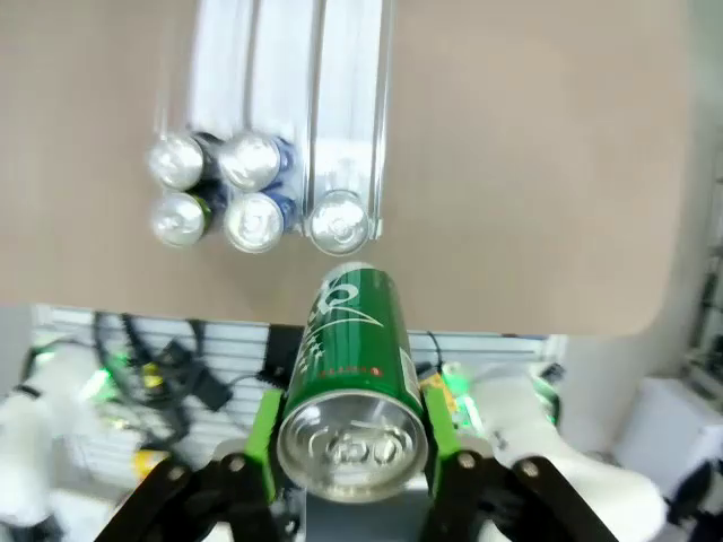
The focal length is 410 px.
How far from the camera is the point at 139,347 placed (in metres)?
0.665

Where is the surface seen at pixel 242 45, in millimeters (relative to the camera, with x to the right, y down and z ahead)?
(-139, -272, 404)

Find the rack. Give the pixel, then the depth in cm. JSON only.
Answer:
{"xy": [284, 92], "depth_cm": 42.5}

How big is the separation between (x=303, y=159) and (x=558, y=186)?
0.320 meters

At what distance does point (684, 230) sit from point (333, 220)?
1.834 meters

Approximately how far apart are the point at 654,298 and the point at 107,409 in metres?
0.979

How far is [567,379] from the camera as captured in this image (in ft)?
5.248

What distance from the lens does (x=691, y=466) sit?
123.5 centimetres

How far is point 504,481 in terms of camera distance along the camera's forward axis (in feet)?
0.307

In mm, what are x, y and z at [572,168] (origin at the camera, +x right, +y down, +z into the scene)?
(270, -147, 471)

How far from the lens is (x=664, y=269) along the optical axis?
52.1cm

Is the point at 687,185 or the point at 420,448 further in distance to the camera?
the point at 687,185

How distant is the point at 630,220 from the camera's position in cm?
49.6

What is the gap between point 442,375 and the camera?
69.9 cm

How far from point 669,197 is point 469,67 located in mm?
361

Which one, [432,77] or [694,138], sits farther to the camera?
[694,138]

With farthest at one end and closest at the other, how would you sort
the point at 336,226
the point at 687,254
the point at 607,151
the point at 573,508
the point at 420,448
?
the point at 687,254 → the point at 607,151 → the point at 336,226 → the point at 420,448 → the point at 573,508

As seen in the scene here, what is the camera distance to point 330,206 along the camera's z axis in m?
0.334
